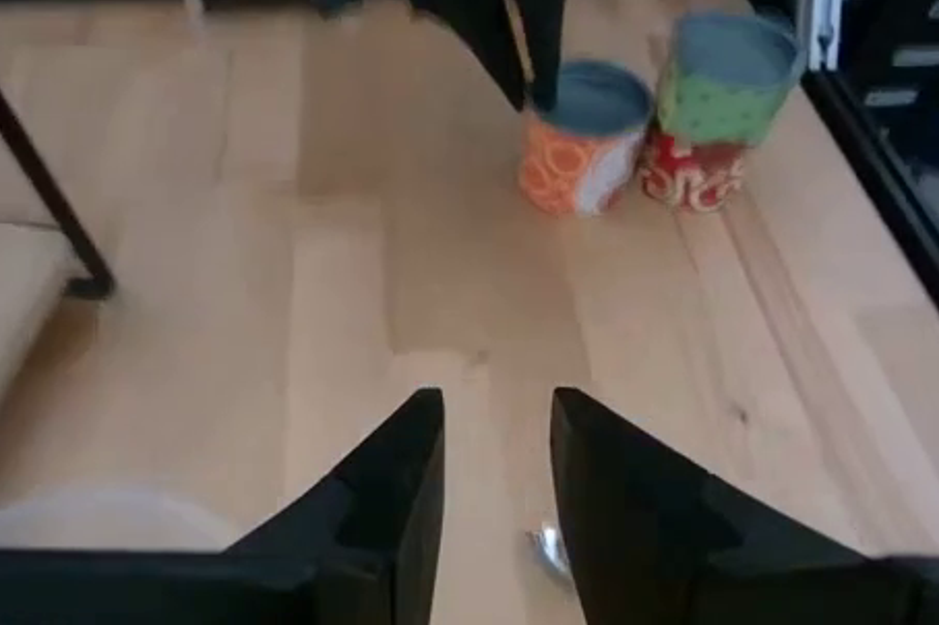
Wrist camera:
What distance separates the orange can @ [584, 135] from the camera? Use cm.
32.6 centimetres
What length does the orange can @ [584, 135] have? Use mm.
81 millimetres
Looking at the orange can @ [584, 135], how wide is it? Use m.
0.058 metres
